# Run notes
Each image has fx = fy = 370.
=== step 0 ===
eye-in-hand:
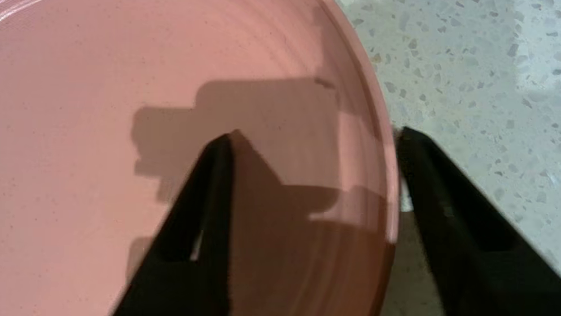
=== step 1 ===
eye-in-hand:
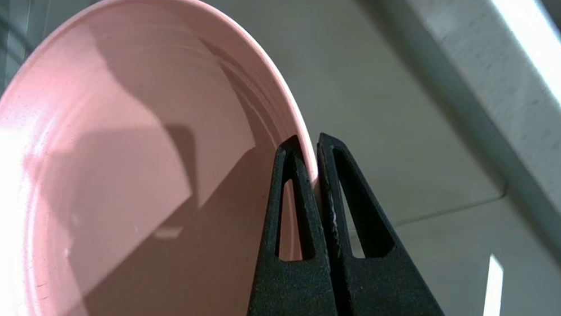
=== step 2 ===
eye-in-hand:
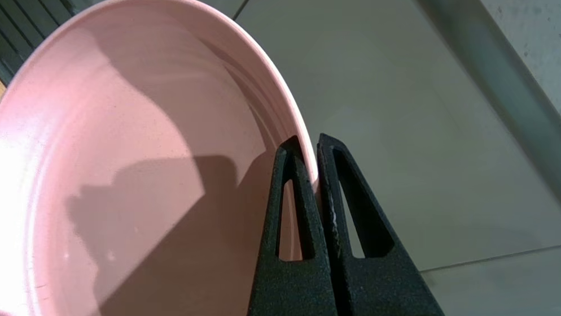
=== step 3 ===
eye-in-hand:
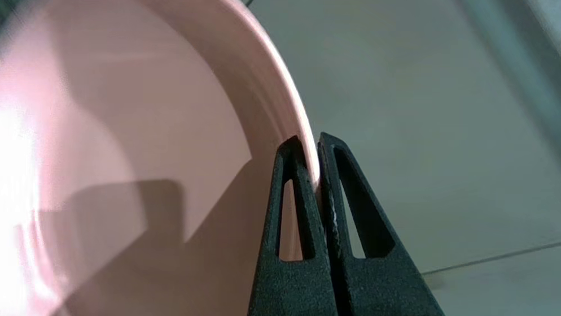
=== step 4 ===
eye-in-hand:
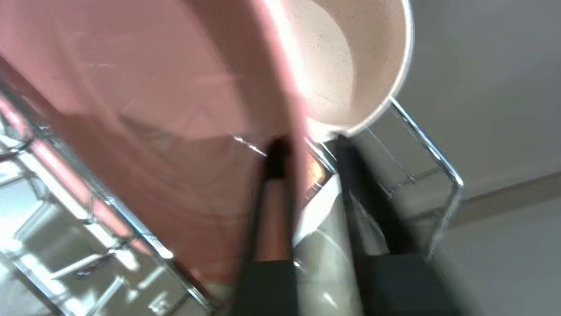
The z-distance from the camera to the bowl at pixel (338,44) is 25 cm.
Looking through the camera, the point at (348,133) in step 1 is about 36 cm away.
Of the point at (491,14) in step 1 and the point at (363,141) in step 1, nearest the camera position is the point at (491,14) in step 1.
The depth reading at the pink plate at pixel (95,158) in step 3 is 20 cm.
